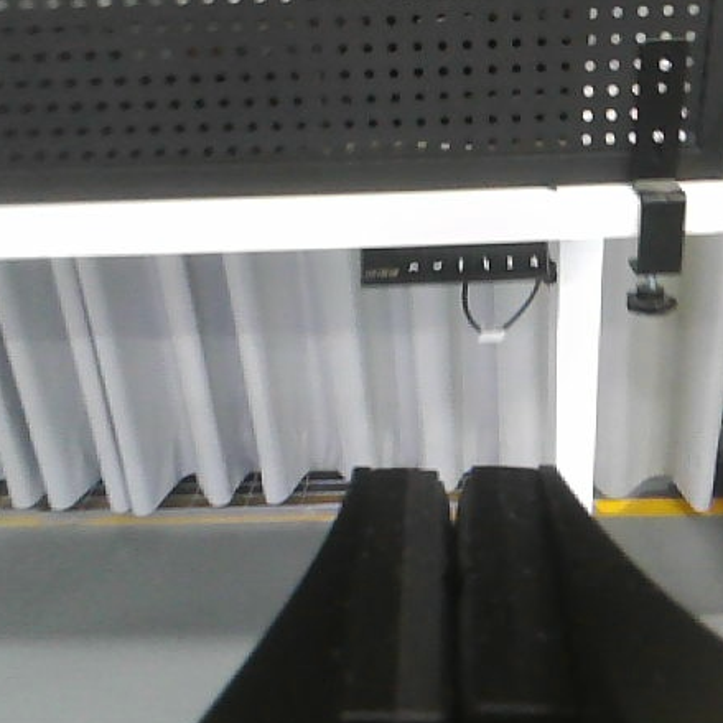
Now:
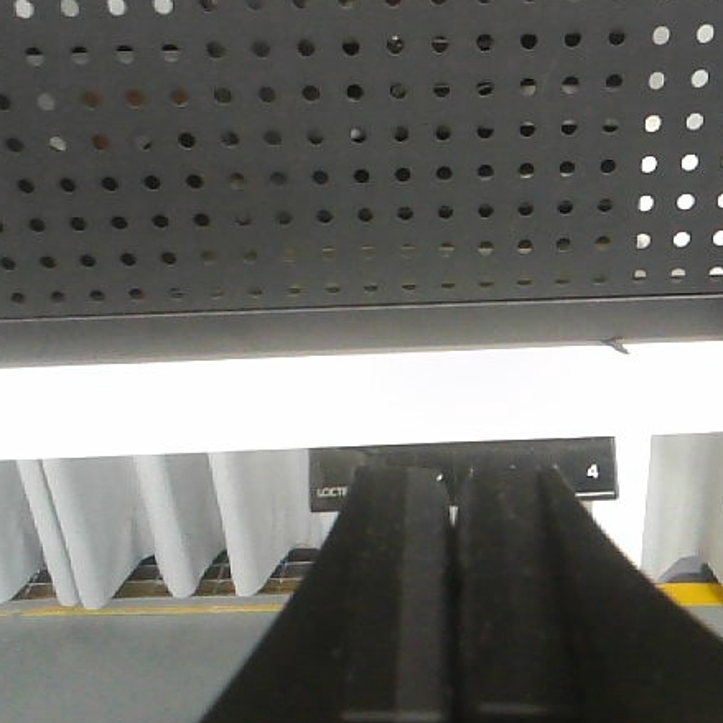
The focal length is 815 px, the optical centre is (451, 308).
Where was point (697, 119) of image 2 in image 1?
[593, 38]
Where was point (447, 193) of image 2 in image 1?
[443, 85]
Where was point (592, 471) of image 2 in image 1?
[533, 263]
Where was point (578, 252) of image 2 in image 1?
[525, 124]
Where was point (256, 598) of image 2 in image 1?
[282, 509]
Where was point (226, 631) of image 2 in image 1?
[256, 539]
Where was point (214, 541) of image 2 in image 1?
[248, 460]
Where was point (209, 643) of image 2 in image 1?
[244, 543]
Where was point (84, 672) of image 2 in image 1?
[138, 565]
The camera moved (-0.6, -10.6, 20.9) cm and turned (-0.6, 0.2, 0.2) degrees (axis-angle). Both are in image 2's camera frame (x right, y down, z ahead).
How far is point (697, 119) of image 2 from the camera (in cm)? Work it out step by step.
Match in image 1: (593, 38)
Lens distortion: small
With the camera's turn undone = (593, 38) rotated by (0.6, -0.2, -0.2) degrees = (590, 28)
Disparity in x = 590 - 697 = -107 px
Pixels from centre = 590 - 451 = 139 px
Depth = (focal length * move right - pixels from centre * move ahead) / disparity = (815 * (-0.6) - 139 * 20.9) / (-107) = (-489 - 2905.1) / (-107) = -3394.1 / (-107) = 31.7 cm
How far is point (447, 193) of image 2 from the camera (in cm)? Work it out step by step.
Match in image 1: (443, 85)
Lens distortion: small
With the camera's turn undone = (443, 85) rotated by (0.6, -0.2, -0.2) degrees = (439, 76)
Disparity in y = 76 - 193 = -117 px
Pixels from centre = 76 - 308 = -232 px
Depth = (focal length * move down - pixels from centre * move ahead) / disparity = (815 * (-10.6) - (-232) * 20.9) / (-117) = (-8639 - (-4848.8)) / (-117) = -3790.2 / (-117) = 32.4 cm
